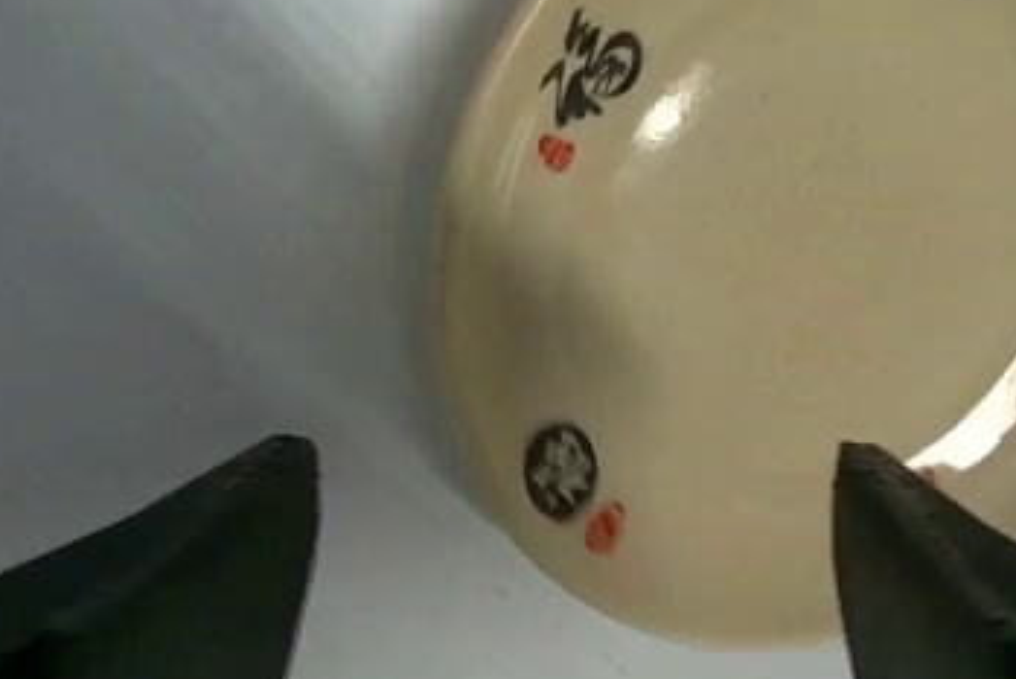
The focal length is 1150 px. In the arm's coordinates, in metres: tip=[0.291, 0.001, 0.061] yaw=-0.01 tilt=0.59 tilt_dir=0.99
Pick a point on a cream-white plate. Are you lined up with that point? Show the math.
Cream-white plate: pixel (848, 138)
Spot straight below the gripper: (487, 341)
Gap right in the picture ≈ 0.067 m
Gap up in the picture ≈ 0.028 m
Picture right, in the arm's axes = (cos(yaw), sin(yaw)) = (cos(-0.01), sin(-0.01)) = (1.000, -0.010)
Picture up, in the arm's axes = (-sin(yaw), cos(yaw)) = (0.010, 1.000)
Move = gap right * picture right + gap up * picture up = 0.067 * (1.000, -0.010) + 0.028 * (0.010, 1.000) = (0.067, 0.027) m
Target = tip + move = (0.291, 0.001) + (0.067, 0.027) = (0.358, 0.028) m
Length of the move = sqrt(0.067^2 + 0.027^2) = 0.072 m
Lined up (within 0.02 m)? 0.072 >= 0.02, so no
